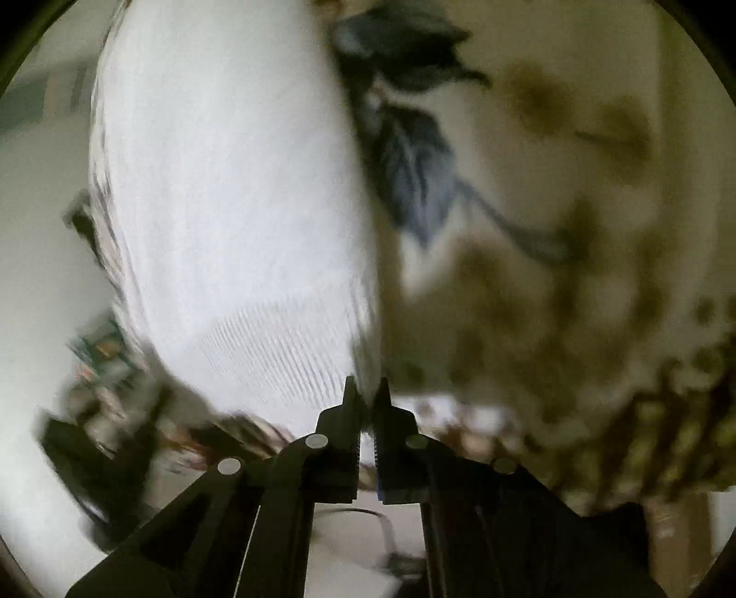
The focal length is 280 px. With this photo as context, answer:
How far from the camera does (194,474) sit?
0.566ft
